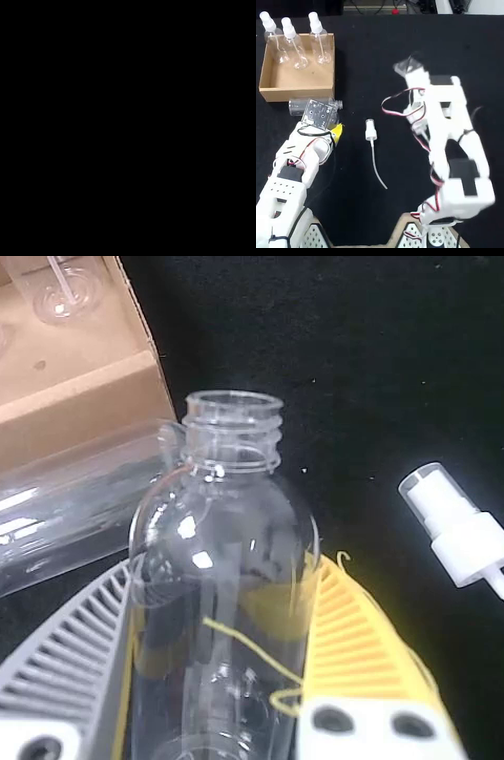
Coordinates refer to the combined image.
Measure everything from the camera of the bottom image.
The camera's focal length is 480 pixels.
Looking at this photo, what's the depth of the open bottle @ (x=224, y=524)?
around 96 millimeters
How far from the camera would you say the point at (x=470, y=409) is?
around 214 millimeters
The point at (x=457, y=486) or the point at (x=102, y=473), which one's closer?
the point at (x=102, y=473)
Is the point at (x=421, y=495) less than 79 millimeters out from the lens? Reply YES or NO.
NO
